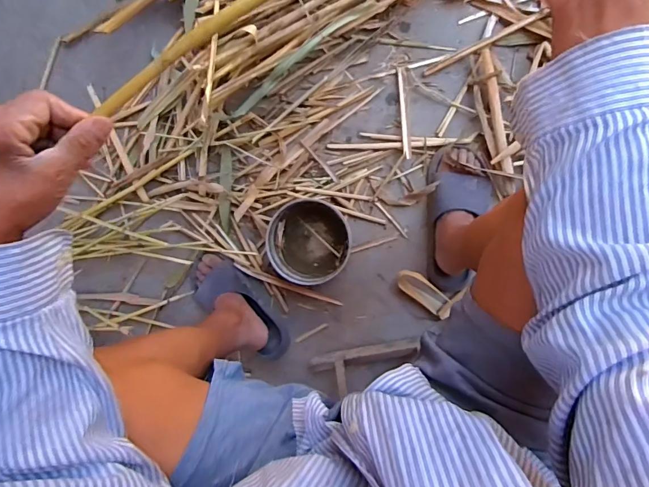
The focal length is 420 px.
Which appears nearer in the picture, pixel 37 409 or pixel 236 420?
pixel 37 409

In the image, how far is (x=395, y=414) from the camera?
0.338 meters

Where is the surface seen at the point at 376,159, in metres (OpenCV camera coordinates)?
(0.102, -0.168, 0.840)

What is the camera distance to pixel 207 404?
48.5 centimetres

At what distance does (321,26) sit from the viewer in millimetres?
742

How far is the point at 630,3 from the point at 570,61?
4.7cm

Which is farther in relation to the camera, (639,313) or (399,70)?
(399,70)

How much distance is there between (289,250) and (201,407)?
0.418 m

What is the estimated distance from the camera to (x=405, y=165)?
84.3 cm

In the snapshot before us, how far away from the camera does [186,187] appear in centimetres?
85.4

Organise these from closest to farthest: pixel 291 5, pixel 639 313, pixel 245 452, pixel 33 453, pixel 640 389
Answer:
1. pixel 640 389
2. pixel 639 313
3. pixel 33 453
4. pixel 245 452
5. pixel 291 5

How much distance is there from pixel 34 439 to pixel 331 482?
0.233 metres

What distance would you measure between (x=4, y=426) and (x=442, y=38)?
0.870 meters

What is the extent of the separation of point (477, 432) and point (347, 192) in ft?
1.974

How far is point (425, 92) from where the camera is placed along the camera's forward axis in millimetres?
816

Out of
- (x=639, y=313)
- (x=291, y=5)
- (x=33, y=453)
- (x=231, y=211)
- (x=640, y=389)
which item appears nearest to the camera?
(x=640, y=389)

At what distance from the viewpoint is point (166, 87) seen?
814 millimetres

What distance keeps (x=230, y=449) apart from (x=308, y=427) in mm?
89

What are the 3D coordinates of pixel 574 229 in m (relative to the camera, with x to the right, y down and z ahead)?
(0.184, -0.010, 0.318)

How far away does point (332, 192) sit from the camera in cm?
84.5

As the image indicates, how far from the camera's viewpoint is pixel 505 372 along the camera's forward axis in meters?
0.424

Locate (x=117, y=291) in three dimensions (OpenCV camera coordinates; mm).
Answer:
(-460, 107, 916)

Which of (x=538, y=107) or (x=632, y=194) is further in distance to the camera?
(x=538, y=107)
